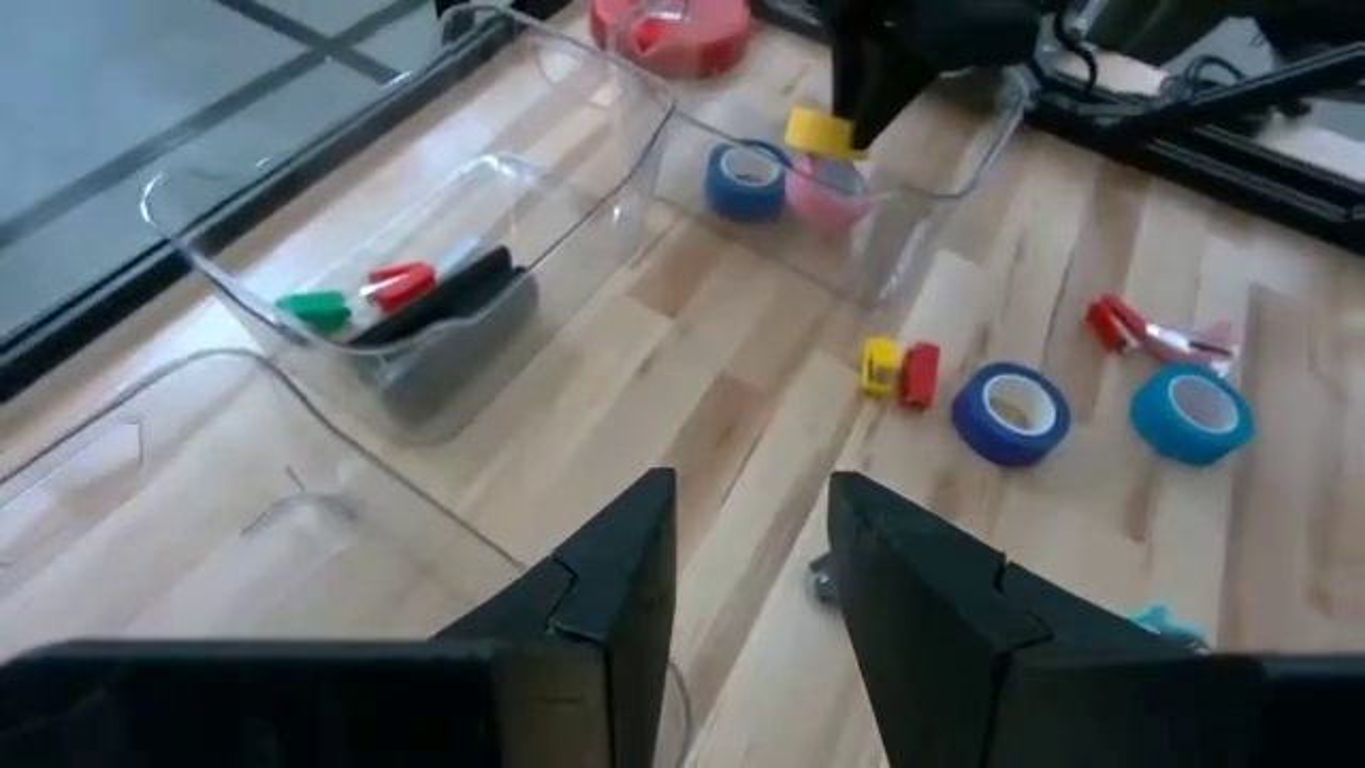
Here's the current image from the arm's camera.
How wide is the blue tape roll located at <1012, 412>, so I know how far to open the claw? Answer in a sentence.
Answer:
The span of the blue tape roll located at <1012, 412> from edge to edge is 6.0 cm.
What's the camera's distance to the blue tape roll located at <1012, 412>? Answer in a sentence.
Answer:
The camera sees the blue tape roll located at <1012, 412> at a depth of 42.8 cm.
